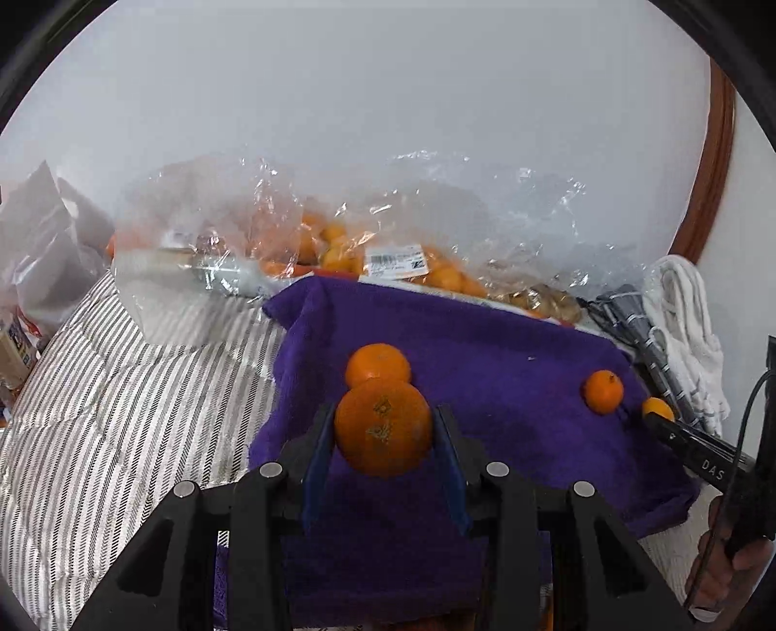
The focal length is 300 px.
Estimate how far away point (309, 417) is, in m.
0.14
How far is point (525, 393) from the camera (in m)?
0.22
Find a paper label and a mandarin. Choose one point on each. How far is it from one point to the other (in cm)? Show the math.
Paper label: at (398, 259), depth: about 28.2 cm
Mandarin: at (382, 427), depth: about 9.9 cm
Difference in the image plane: about 10.7 cm
Depth difference = 28.2 - 9.9 = 18.3 cm
Total distance = sqrt(difference in the image plane^2 + depth difference^2) = sqrt(10.7^2 + 18.3^2) = 21.2 cm
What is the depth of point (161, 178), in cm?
18.1
